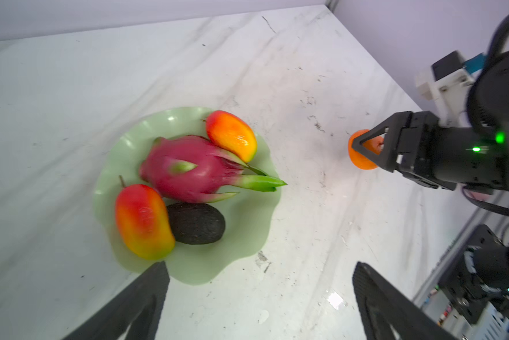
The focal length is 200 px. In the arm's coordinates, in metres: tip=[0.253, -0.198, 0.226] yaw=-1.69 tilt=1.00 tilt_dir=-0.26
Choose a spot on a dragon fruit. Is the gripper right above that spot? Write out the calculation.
Dragon fruit: at (187, 167)
Spot straight below the gripper: (228, 280)
Error right in the image ≈ -0.062 m
Error up in the image ≈ 0.104 m
Image right, in the arm's axes = (cos(yaw), sin(yaw)) = (cos(-1.69), sin(-1.69)) = (-0.119, -0.993)
Image up, in the arm's axes = (-sin(yaw), cos(yaw)) = (0.993, -0.119)
Move = error right × image right + error up × image up = -0.062 × (-0.119, -0.993) + 0.104 × (0.993, -0.119) = (0.111, 0.049) m
Target = tip + move = (0.253, -0.198) + (0.111, 0.049) = (0.364, -0.149) m
Length of the move = √(0.111² + 0.049²) = 0.121 m
Lined up (within 0.02 m)? 0.121 ≥ 0.02, so no
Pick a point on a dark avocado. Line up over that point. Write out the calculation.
Dark avocado: at (197, 222)
Spot straight below the gripper: (228, 280)
Error right in the image ≈ -0.047 m
Error up in the image ≈ 0.059 m
Image right, in the arm's axes = (cos(yaw), sin(yaw)) = (cos(-1.69), sin(-1.69)) = (-0.119, -0.993)
Image up, in the arm's axes = (-sin(yaw), cos(yaw)) = (0.993, -0.119)
Move = error right × image right + error up × image up = -0.047 × (-0.119, -0.993) + 0.059 × (0.993, -0.119) = (0.064, 0.040) m
Target = tip + move = (0.253, -0.198) + (0.064, 0.040) = (0.317, -0.158) m
Length of the move = √(0.064² + 0.040²) = 0.075 m
Lined up before the move (within 0.02 m)? 0.075 ≥ 0.02, so no
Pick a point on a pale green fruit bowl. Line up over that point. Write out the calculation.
Pale green fruit bowl: at (195, 263)
Spot straight below the gripper: (228, 280)
Error right in the image ≈ -0.043 m
Error up in the image ≈ 0.016 m
Image right, in the arm's axes = (cos(yaw), sin(yaw)) = (cos(-1.69), sin(-1.69)) = (-0.119, -0.993)
Image up, in the arm's axes = (-sin(yaw), cos(yaw)) = (0.993, -0.119)
Move = error right × image right + error up × image up = -0.043 × (-0.119, -0.993) + 0.016 × (0.993, -0.119) = (0.021, 0.041) m
Target = tip + move = (0.253, -0.198) + (0.021, 0.041) = (0.274, -0.157) m
Length of the move = √(0.021² + 0.041²) = 0.046 m
Lined up before the move (within 0.02 m)? 0.046 ≥ 0.02, so no
